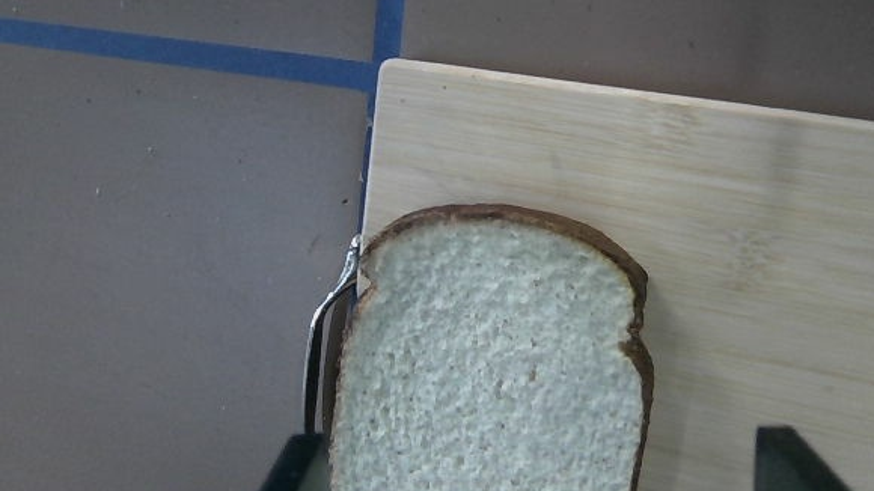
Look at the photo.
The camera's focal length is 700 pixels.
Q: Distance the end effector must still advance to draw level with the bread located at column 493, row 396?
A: ~6.1cm.
